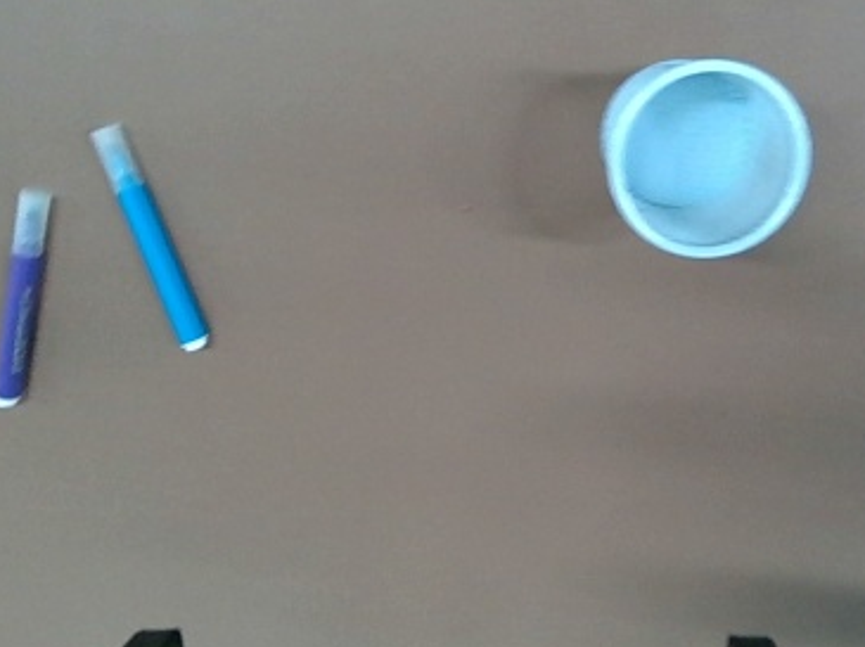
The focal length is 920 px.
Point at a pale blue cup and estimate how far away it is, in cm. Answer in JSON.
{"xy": [705, 157], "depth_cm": 50.8}
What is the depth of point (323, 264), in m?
0.53
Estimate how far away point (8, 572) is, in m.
0.59
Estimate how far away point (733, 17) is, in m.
0.49
